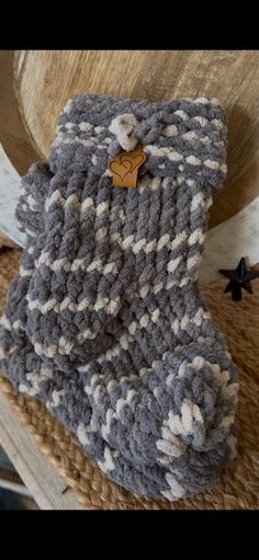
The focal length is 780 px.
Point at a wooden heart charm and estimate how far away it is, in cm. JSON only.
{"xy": [126, 167], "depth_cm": 71.2}
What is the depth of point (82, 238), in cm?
71.8
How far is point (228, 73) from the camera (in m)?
0.73
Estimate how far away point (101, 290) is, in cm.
72.0
